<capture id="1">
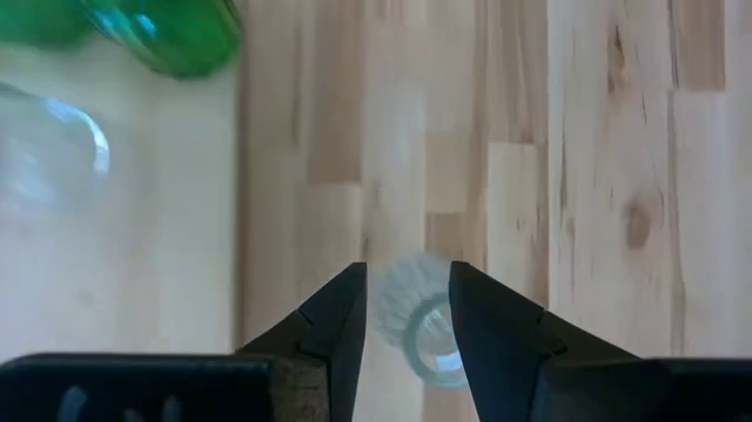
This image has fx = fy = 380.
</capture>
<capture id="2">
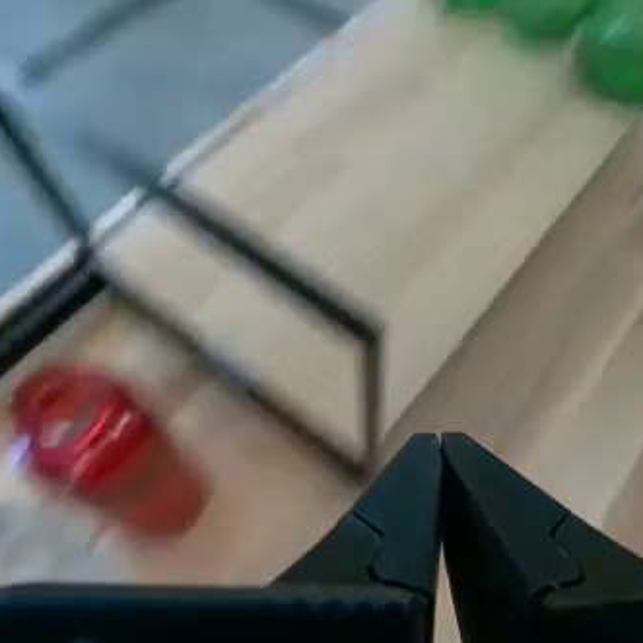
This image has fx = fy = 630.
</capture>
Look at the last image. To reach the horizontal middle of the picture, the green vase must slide left.
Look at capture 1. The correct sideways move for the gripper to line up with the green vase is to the left.
